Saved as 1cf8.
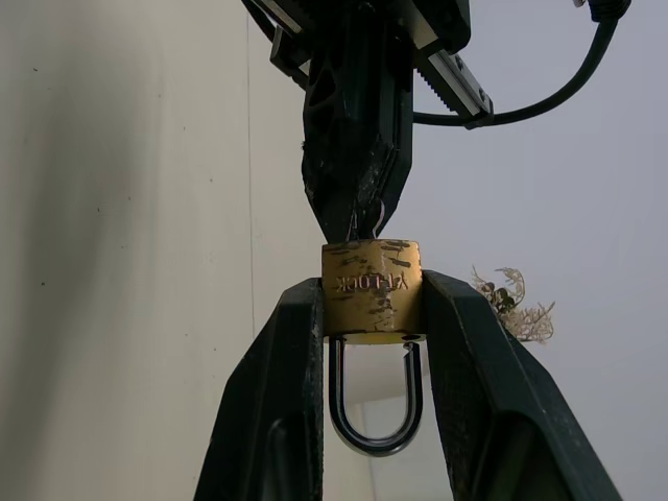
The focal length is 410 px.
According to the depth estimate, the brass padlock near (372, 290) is 9.3 cm from the camera.
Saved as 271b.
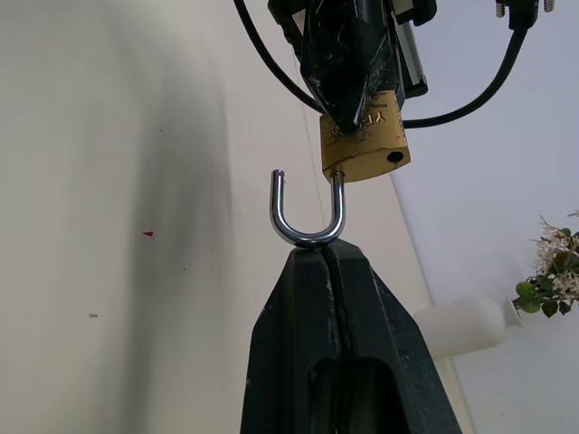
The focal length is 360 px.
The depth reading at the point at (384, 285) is 7.9 cm.
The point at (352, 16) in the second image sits 10.4 cm from the camera.
